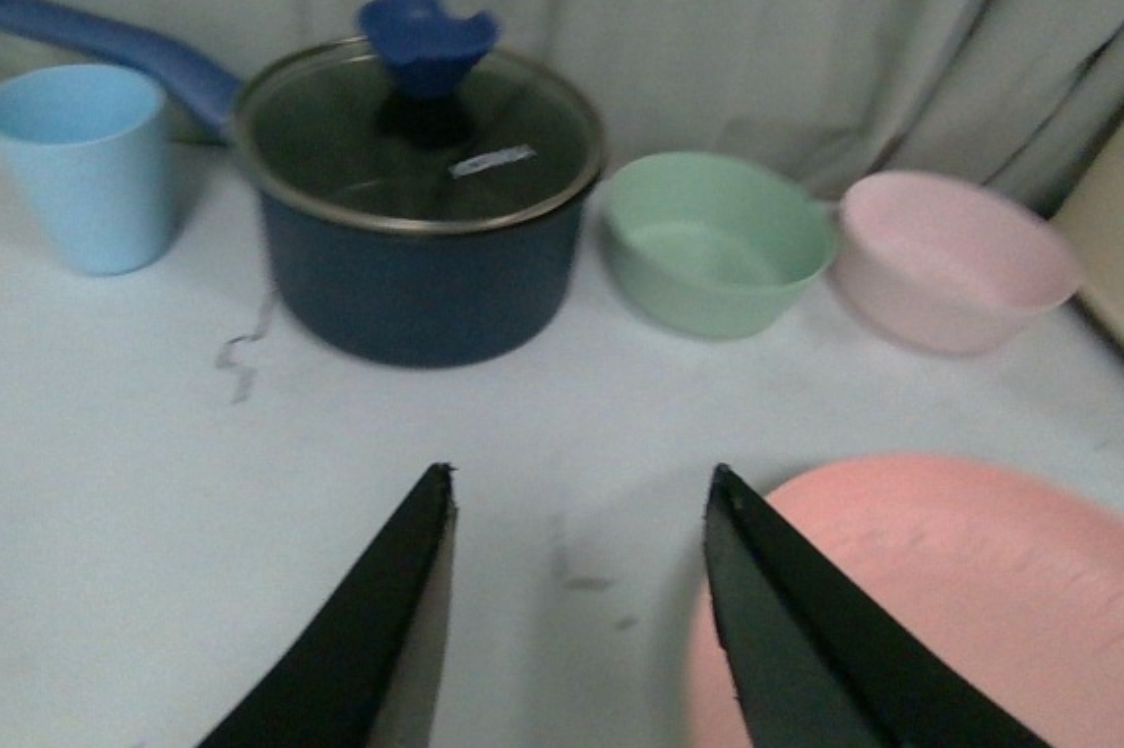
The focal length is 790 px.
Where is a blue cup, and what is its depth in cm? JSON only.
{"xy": [121, 205], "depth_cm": 37.1}
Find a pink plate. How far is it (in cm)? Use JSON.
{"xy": [995, 563], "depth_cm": 30.4}
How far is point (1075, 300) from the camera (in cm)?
47.5
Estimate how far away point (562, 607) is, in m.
0.289
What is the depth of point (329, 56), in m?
0.393
